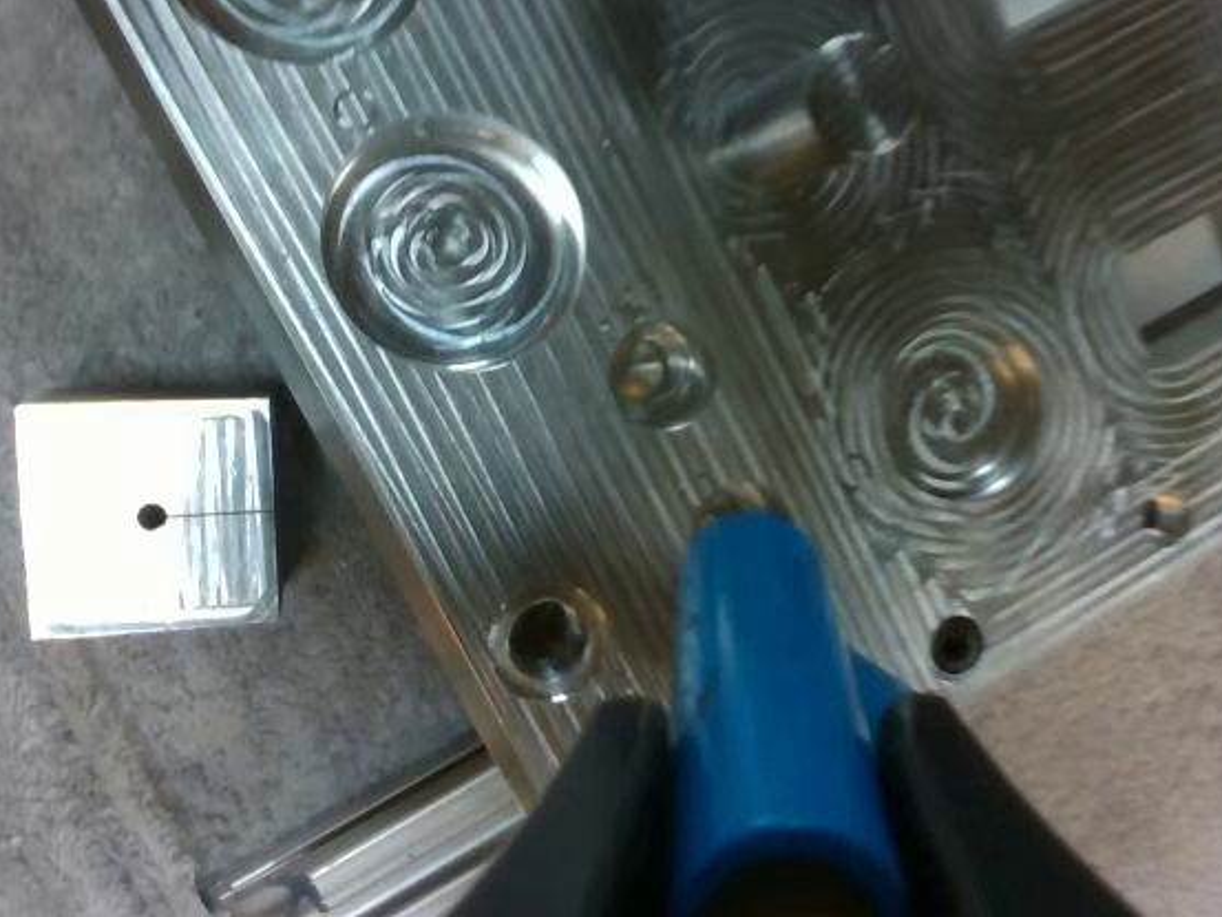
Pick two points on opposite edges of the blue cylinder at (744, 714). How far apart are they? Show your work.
True span ~ 1.5 cm
Edge pixels: (677, 714), (862, 714)
Span in pixels = 862 - 677 = 185 px
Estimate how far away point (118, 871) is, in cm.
25.9
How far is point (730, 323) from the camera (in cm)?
22.6
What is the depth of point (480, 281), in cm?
21.9
